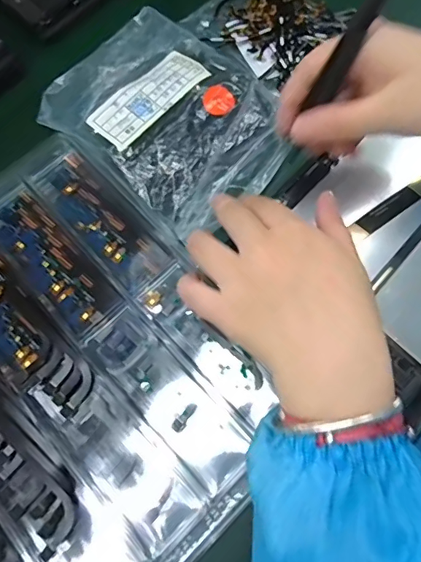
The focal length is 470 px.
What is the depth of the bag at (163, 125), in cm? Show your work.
Opposite edges: (93, 52), (261, 192)
True size ≈ 16.7 cm
Size in pixels = √((261 − 93)² + (192 − 52)²) = 219 px
Distance = focal length × true size ÷ size in pixels = 470 × 16.7 ÷ 219 = 35.8 cm
